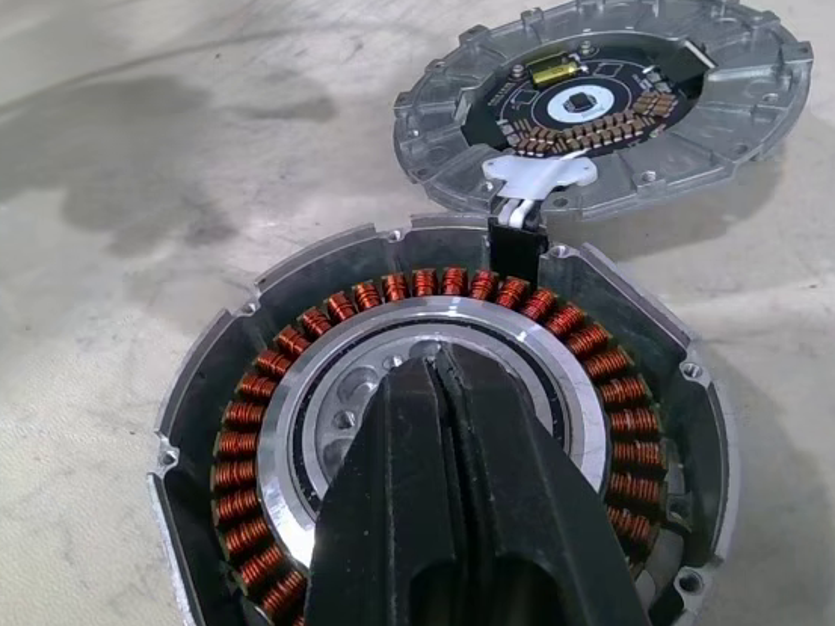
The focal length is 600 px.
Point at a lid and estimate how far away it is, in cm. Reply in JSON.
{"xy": [665, 88], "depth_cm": 14.1}
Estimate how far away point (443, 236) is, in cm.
12.9
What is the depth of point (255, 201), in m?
0.191
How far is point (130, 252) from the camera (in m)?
0.188
